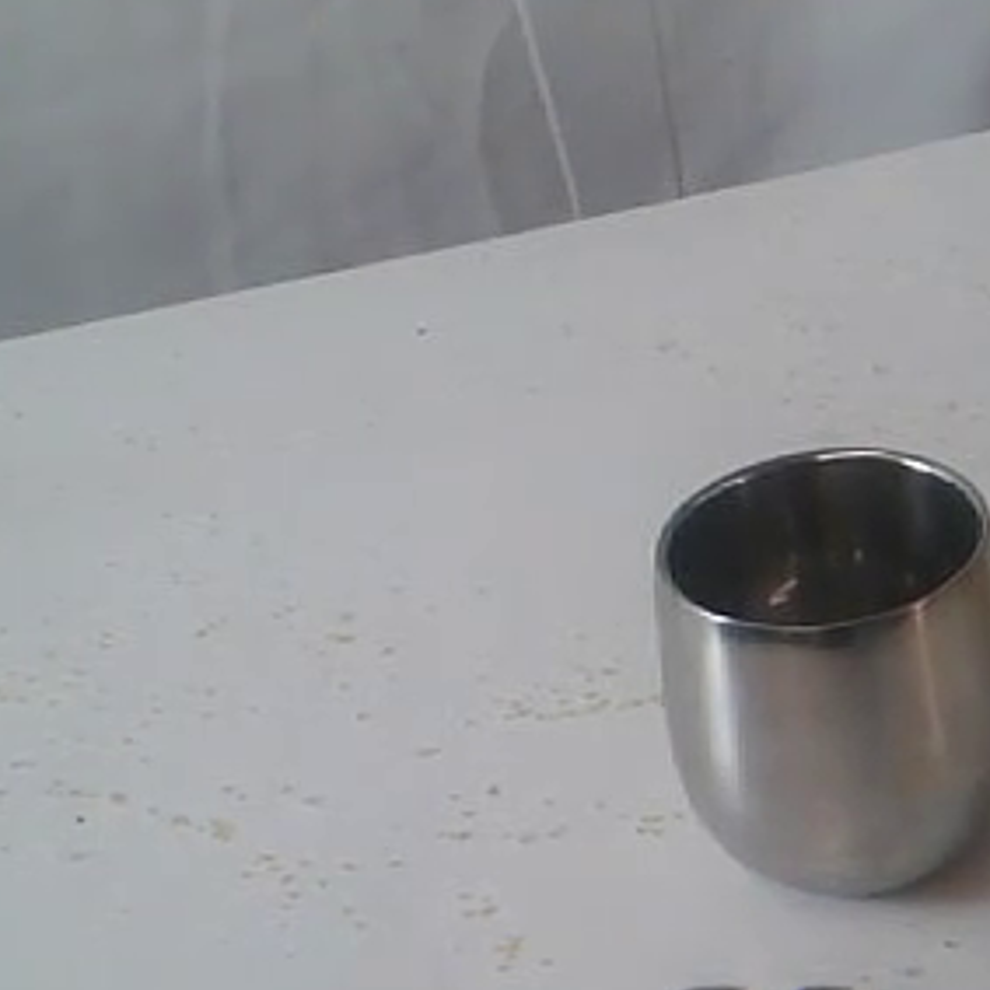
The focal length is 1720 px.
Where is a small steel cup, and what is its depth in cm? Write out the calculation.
Position in the image: (830, 585)
Opposite edges: (803, 457), (875, 891)
Size in pixels = √((875 − 803)² + (891 − 457)²) = 440 px
Actual size ≈ 9.1 cm
Distance from the camera = focal length × actual size ÷ size in pixels = 1720 × 9.1 ÷ 440 = 35.6 cm
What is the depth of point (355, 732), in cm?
42.7
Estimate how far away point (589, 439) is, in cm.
53.5
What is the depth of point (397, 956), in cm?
35.8
